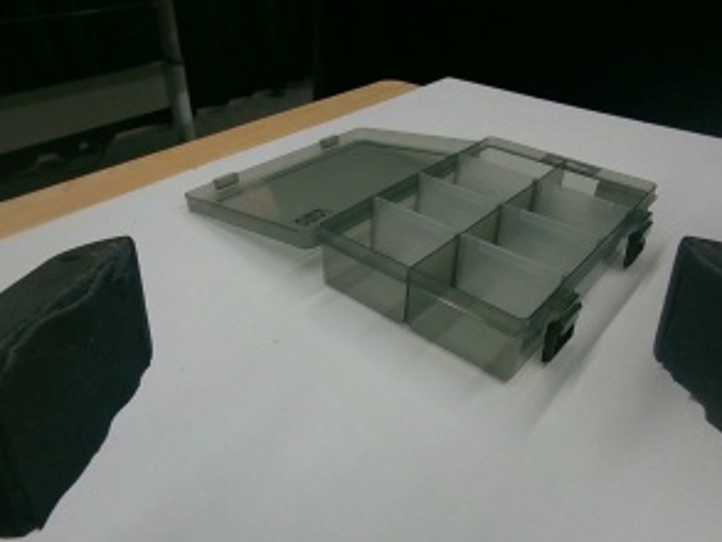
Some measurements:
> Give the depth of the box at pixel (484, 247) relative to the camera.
294 mm
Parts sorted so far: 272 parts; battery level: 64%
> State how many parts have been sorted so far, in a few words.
272 parts
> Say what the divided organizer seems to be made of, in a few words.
Translucent, smoky plastic
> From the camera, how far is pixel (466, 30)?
1125 mm
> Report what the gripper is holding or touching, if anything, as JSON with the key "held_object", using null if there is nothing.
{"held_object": null}
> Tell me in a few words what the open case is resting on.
A white surface on the table
